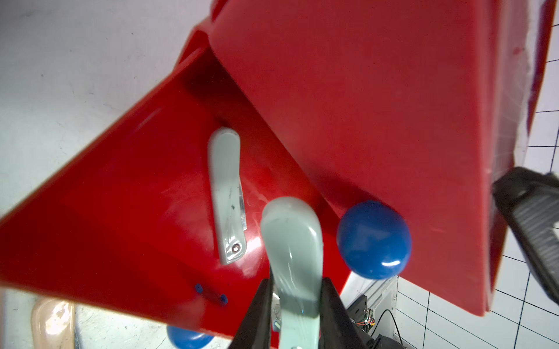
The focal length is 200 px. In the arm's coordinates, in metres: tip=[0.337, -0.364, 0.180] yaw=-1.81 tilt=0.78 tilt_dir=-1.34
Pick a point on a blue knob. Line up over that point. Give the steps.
Blue knob: pixel (373, 238)
Spot straight below the gripper: (287, 285)
Offset right in the picture ≈ 0.011 m
Offset up in the picture ≈ 0.031 m
Picture right, in the arm's axes = (cos(yaw), sin(yaw)) = (cos(-1.81), sin(-1.81)) = (-0.237, -0.972)
Picture up, in the arm's axes = (-sin(yaw), cos(yaw)) = (0.972, -0.237)
Move = offset right * picture right + offset up * picture up = 0.011 * (-0.237, -0.972) + 0.031 * (0.972, -0.237) = (0.028, -0.018) m
New position = tip + move = (0.337, -0.364) + (0.028, -0.018) = (0.365, -0.382) m
Distance to move = sqrt(0.028^2 + (-0.018)^2) = 0.033 m
Lined up already (within 0.02 m)? 0.033 >= 0.02, so no
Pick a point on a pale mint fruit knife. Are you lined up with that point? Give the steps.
Pale mint fruit knife: pixel (292, 241)
Spot straight below the gripper: (287, 285)
Offset right in the picture ≈ -0.007 m (measured in the arm's xy plane; from this camera angle, the point appears right of the landing spot)
Offset up in the picture ≈ 0.027 m
Picture right, in the arm's axes = (cos(yaw), sin(yaw)) = (cos(-1.81), sin(-1.81)) = (-0.237, -0.972)
Picture up, in the arm's axes = (-sin(yaw), cos(yaw)) = (0.972, -0.237)
Move = offset right * picture right + offset up * picture up = -0.007 * (-0.237, -0.972) + 0.027 * (0.972, -0.237) = (0.028, 0.000) m
New position = tip + move = (0.337, -0.364) + (0.028, 0.000) = (0.365, -0.364) m
Distance to move = sqrt(0.028^2 + 0.000^2) = 0.028 m
Lined up (within 0.02 m)? 0.028 >= 0.02, so no
